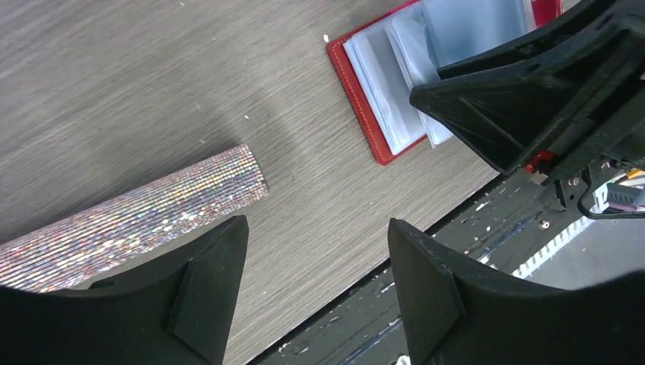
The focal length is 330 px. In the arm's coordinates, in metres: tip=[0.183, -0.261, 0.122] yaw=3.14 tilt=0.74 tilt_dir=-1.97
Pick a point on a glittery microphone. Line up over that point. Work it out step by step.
Glittery microphone: pixel (74, 249)
Going straight down, the gripper lands at: (269, 181)
Offset right in the picture ≈ -0.117 m
Offset up in the picture ≈ -0.023 m
Picture right, in the arm's axes = (cos(yaw), sin(yaw)) = (cos(3.14), sin(3.14)) = (-1.000, 0.002)
Picture up, in the arm's axes = (-sin(yaw), cos(yaw)) = (-0.002, -1.000)
Move = offset right × picture right + offset up × picture up = -0.117 × (-1.000, 0.002) + (-0.023) × (-0.002, -1.000) = (0.117, 0.023) m
Goal = tip + move = (0.183, -0.261) + (0.117, 0.023) = (0.300, -0.238) m
Length of the move = √(0.117² + 0.023²) = 0.119 m
Lined up before the move (within 0.02 m)? 0.119 ≥ 0.02, so no
